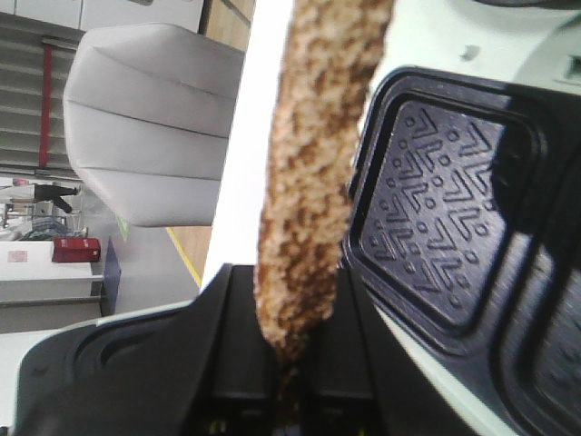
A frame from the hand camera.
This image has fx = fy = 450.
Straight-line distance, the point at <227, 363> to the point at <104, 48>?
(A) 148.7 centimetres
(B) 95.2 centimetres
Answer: B
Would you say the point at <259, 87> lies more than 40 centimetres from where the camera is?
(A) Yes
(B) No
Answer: A
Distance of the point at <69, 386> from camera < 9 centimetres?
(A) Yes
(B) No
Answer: A
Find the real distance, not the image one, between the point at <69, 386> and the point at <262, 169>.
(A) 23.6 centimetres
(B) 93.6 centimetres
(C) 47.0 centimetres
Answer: C
